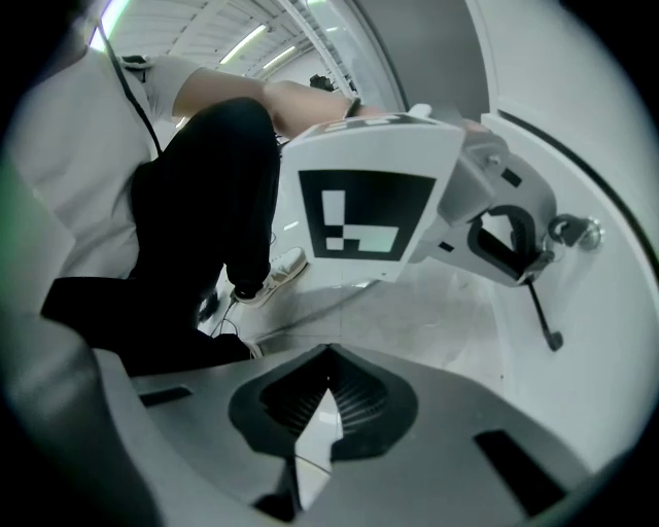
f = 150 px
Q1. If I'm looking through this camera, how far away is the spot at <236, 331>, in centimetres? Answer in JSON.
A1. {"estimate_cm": 50.4}

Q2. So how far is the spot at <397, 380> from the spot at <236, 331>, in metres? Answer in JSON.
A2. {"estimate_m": 0.631}

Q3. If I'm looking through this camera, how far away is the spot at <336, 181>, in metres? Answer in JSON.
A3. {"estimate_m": 0.070}

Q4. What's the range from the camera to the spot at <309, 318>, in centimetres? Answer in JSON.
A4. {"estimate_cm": 37.3}

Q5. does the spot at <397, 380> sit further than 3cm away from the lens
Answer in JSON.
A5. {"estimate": true}

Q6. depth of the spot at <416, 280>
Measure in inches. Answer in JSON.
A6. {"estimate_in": 10.9}

